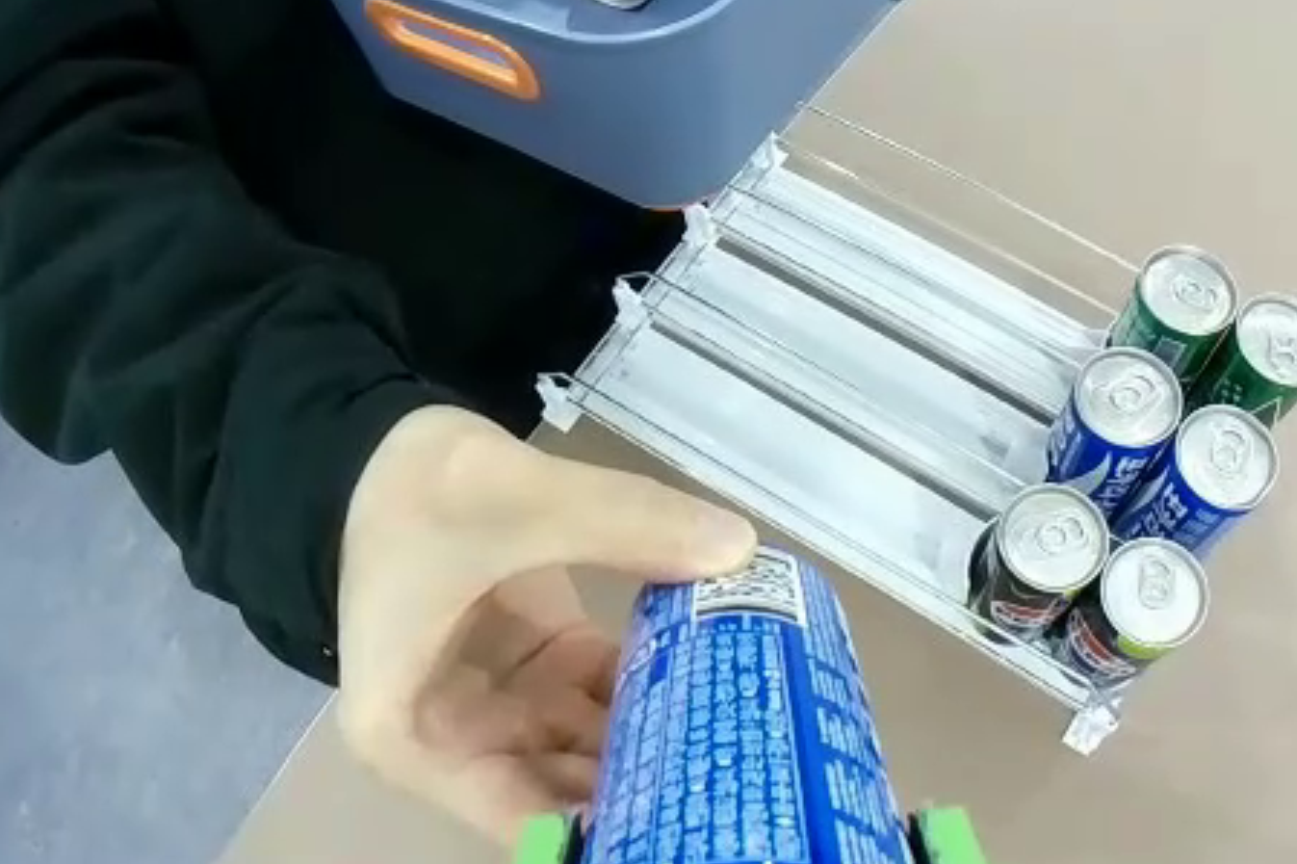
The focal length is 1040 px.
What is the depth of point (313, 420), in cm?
27.3
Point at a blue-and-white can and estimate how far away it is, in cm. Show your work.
Position in the image: (1116, 423)
Opposite edges: (1069, 398), (1158, 453)
Size in pixels = sqrt((1158 - 1069)**2 + (453 - 398)**2) = 105 px
Physical size ~ 4.9 cm
Depth = focal length * physical size / size in pixels = 1040 * 4.9 / 105 = 48.5 cm
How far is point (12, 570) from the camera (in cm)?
162.4
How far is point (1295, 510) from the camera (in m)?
0.580
